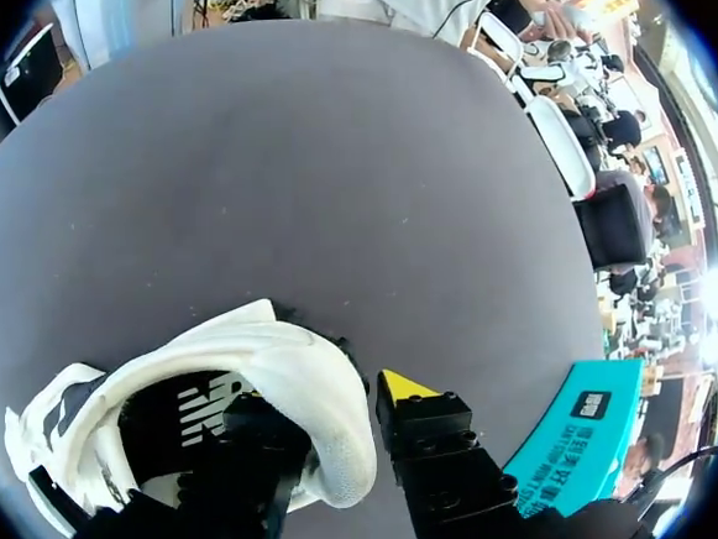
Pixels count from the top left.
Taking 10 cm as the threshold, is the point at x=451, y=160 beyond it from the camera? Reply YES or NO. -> YES
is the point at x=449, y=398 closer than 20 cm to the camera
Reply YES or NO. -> YES
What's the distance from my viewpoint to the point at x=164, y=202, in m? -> 0.141 m
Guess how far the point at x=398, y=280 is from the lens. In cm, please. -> 20.1 cm
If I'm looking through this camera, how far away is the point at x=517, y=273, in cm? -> 26.8 cm
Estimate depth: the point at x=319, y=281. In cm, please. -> 17.6 cm
